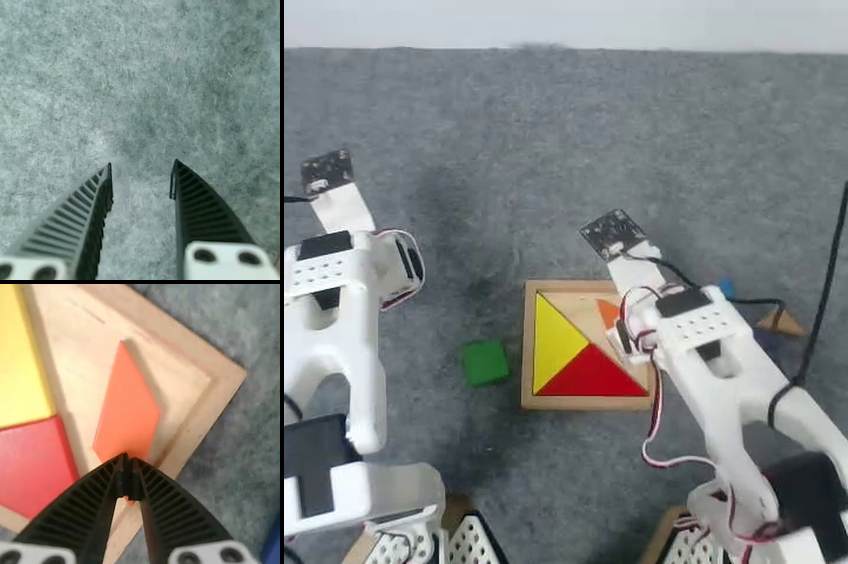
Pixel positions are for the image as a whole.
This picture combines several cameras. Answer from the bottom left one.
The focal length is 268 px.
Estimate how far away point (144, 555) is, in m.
0.14
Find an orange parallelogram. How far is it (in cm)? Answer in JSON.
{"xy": [128, 411], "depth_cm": 12.3}
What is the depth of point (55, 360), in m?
0.12
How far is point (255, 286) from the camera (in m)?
0.12
